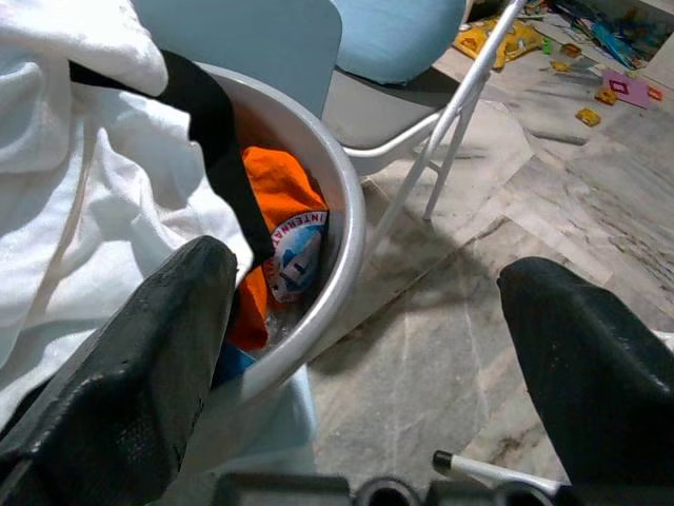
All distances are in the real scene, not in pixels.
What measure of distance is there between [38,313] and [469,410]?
82.7 cm

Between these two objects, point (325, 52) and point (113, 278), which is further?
point (325, 52)

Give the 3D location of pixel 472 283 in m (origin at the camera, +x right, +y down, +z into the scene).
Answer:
(0.321, 0.076, 1.004)

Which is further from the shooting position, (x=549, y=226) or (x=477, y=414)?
(x=549, y=226)

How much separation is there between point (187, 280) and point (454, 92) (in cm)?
80.5

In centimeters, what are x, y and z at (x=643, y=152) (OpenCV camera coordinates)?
(105.2, -33.8, 144.1)

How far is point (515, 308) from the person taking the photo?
9.7cm

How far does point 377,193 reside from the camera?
3.669 feet

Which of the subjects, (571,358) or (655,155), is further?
(655,155)

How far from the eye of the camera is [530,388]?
0.292ft

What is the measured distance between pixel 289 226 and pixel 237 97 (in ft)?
0.454

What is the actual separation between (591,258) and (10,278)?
4.026 ft

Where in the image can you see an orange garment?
(282,227)

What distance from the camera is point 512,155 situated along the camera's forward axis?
1.315 metres

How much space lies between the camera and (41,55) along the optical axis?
0.563 feet

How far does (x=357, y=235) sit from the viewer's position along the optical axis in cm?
28.8

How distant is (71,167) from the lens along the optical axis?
18.1 centimetres

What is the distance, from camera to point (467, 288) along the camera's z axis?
992 mm
